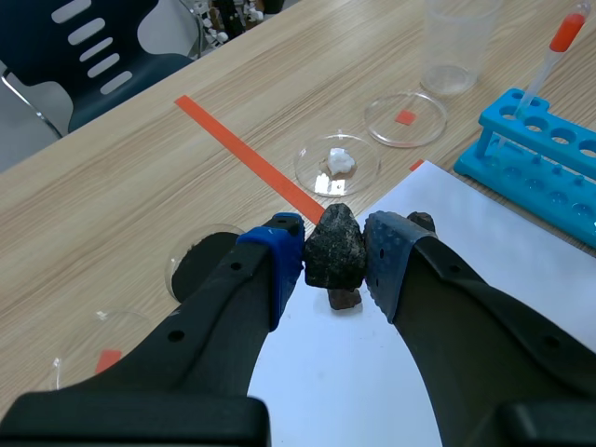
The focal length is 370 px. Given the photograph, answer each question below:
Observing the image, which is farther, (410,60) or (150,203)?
(410,60)

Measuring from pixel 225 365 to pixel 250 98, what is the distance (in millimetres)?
457

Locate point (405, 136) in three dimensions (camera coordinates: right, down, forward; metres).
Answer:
(0.117, -0.106, 0.411)

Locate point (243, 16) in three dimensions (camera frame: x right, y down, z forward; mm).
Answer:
(-218, -809, 1372)

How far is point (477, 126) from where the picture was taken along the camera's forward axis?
0.406 metres

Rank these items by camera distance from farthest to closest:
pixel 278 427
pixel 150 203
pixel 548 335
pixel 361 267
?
pixel 150 203, pixel 278 427, pixel 361 267, pixel 548 335

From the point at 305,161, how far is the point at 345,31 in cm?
27.1

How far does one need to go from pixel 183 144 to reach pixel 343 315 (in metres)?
0.295

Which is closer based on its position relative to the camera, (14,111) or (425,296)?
(425,296)

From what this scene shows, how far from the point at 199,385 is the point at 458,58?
450mm

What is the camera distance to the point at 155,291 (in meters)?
0.344

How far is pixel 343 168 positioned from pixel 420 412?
23.6cm

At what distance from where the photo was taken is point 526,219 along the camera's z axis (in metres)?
0.332

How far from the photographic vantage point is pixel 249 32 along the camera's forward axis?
58.8 centimetres

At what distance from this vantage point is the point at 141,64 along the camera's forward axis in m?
1.157

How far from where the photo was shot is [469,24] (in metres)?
0.380

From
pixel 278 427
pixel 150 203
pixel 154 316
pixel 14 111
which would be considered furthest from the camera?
pixel 14 111

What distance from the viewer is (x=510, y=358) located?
0.074m

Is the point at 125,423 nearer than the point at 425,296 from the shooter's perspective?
Yes

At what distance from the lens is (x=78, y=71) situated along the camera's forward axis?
1.007 metres

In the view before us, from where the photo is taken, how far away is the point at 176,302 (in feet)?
1.097

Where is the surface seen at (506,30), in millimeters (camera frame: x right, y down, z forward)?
(281, -275, 497)

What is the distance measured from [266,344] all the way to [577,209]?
290 mm
